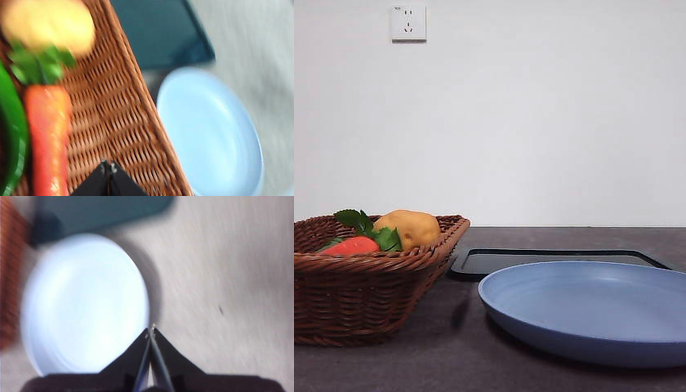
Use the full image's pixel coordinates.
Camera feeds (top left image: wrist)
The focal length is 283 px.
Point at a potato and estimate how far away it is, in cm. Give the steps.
Position in the image: (49, 20)
Edge pixels: (1, 10), (93, 26)
Size in the image = √((93 − 1)² + (26 − 10)²) = 93 px
True size ≈ 9.0 cm
Depth = focal length × true size ÷ size in the image = 283 × 9.0 ÷ 93 = 27.4 cm
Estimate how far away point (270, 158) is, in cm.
48.3
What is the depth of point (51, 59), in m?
0.26
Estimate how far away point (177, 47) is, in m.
0.47
